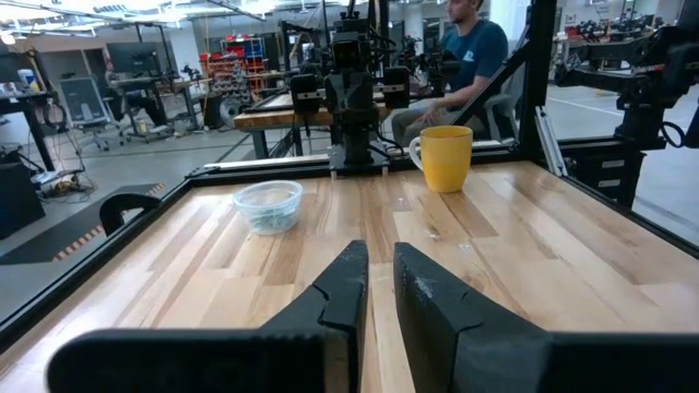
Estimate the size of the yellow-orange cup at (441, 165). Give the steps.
Real size ≈ 11.5 cm
Edges: (441, 127), (441, 192)
Size in the image = 192 - 127 = 65 px
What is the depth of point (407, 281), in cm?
8.8
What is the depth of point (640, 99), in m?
0.666
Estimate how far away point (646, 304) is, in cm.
33.0
